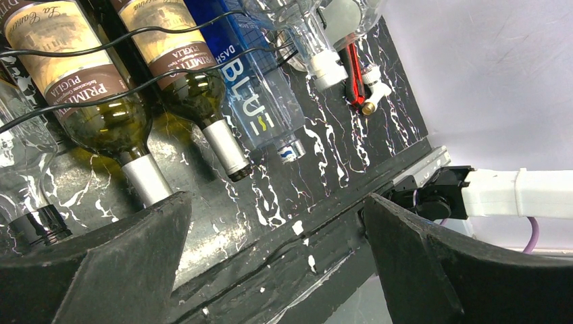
camera depth of the wine bottle @ (44, 26) = 8.9 inches
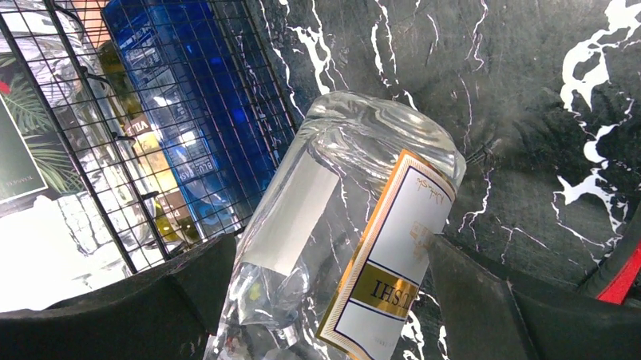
camera depth of the blue bottle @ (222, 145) = 10.5 inches
